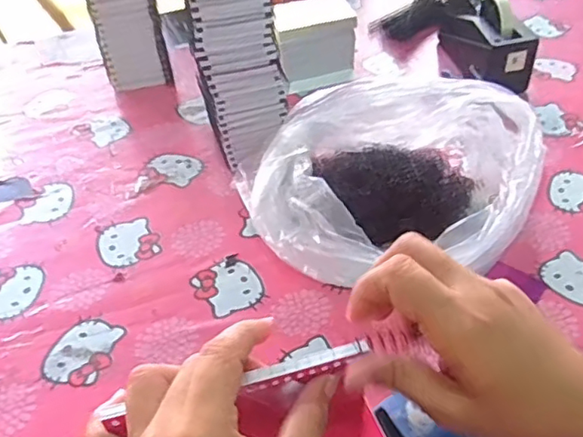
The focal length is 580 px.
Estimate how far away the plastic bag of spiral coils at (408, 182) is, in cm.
71.5
